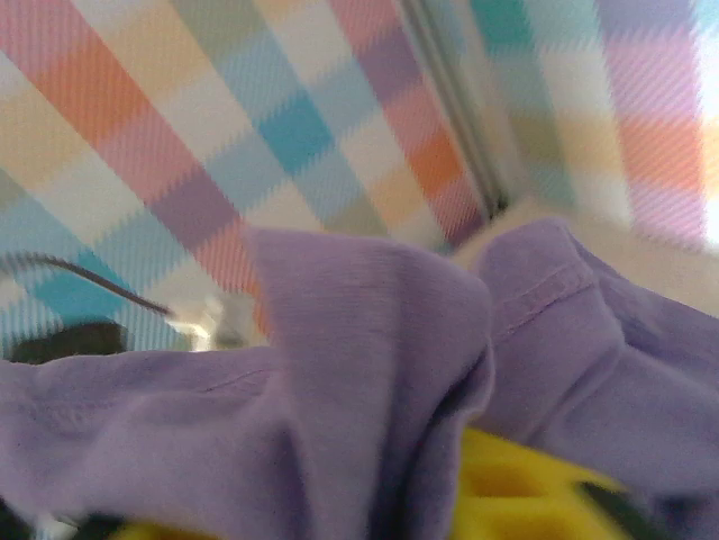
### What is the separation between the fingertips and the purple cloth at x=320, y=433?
Looks like 27mm.

